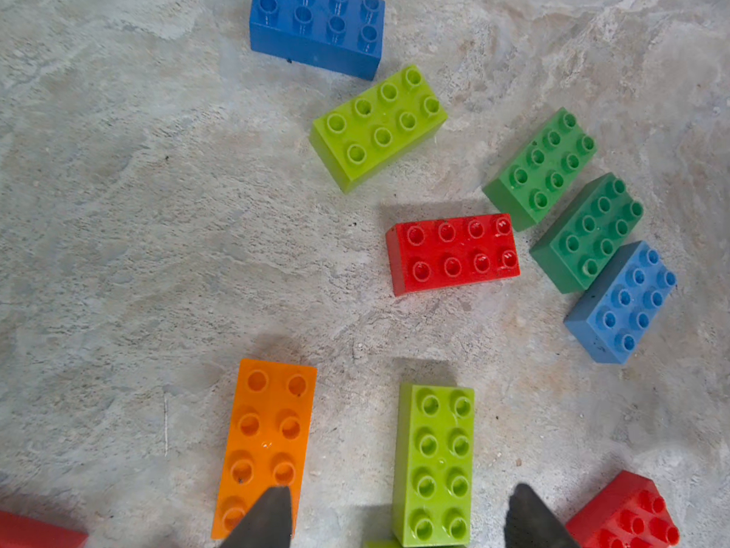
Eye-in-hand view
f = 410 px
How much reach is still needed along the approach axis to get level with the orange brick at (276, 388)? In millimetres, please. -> 63 mm
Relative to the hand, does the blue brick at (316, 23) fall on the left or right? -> left
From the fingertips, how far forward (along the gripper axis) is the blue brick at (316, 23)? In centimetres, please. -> 15.9 cm
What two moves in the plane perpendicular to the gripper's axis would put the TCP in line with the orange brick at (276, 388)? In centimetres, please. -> left by 4.9 cm, down by 2.6 cm
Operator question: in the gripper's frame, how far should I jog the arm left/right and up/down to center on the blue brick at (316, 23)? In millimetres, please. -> left by 40 mm, up by 97 mm
